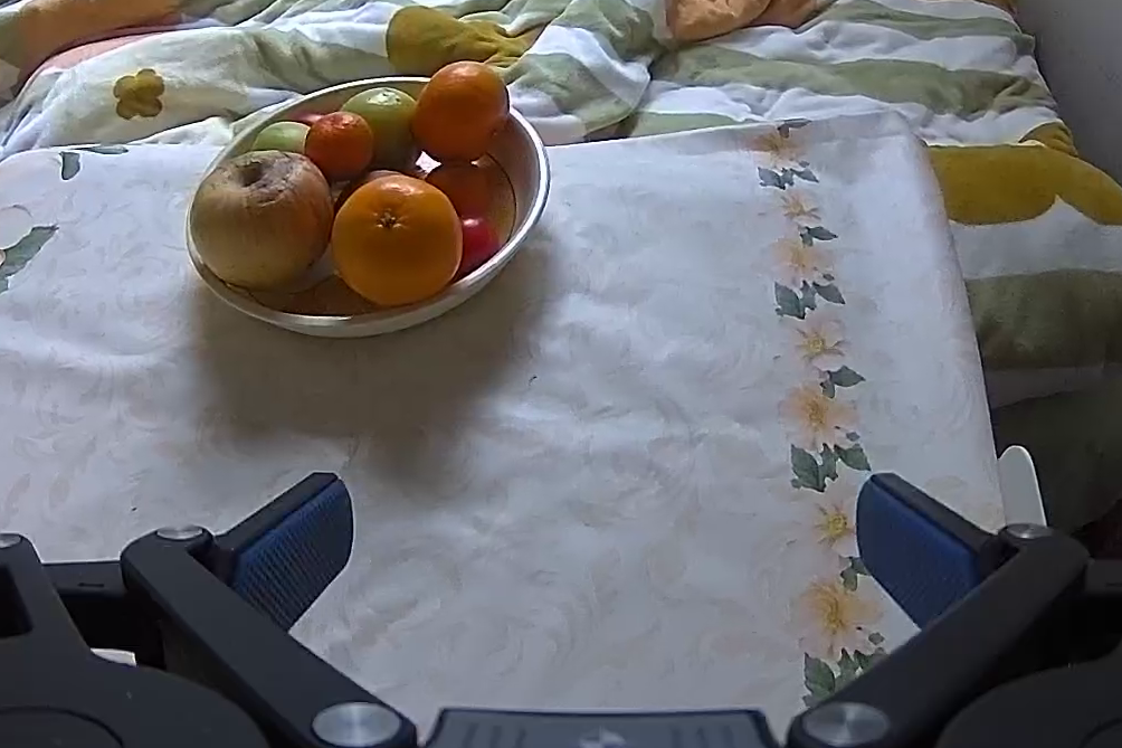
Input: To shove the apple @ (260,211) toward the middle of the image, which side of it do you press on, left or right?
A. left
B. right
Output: A
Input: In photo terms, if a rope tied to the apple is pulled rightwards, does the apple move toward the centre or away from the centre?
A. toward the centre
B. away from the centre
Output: A
